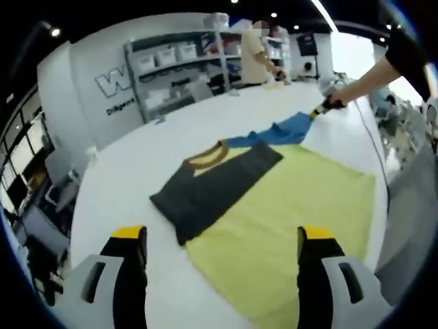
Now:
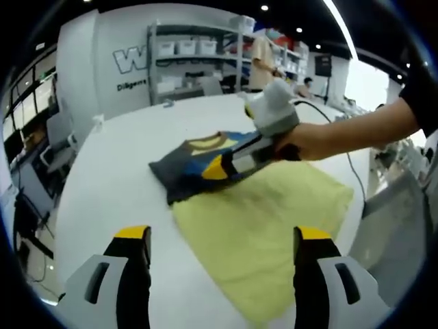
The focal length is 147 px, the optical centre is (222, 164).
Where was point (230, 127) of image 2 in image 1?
[230, 133]
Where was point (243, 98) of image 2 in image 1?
[236, 96]
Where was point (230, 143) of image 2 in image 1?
[234, 152]
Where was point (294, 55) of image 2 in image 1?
[275, 41]
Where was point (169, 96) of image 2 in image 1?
[159, 111]
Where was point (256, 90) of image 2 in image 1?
[246, 84]
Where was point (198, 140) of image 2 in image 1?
[198, 157]
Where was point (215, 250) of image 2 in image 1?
[243, 288]
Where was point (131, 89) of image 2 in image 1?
[121, 110]
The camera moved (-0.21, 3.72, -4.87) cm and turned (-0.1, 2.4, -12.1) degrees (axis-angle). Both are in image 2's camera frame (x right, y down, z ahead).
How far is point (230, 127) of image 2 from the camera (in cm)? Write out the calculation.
Same point in image 1: (230, 133)
Lens distortion: small
With the camera's turn undone = (230, 133) rotated by (0.1, -2.4, 12.1) degrees = (230, 135)
Parallax in y = 135 - 127 = 8 px, too small to triangulate
Depth ≈ 54.9 cm
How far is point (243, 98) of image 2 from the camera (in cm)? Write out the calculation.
Same point in image 1: (236, 96)
Lens distortion: too large to triangulate
Depth ≈ 107.5 cm
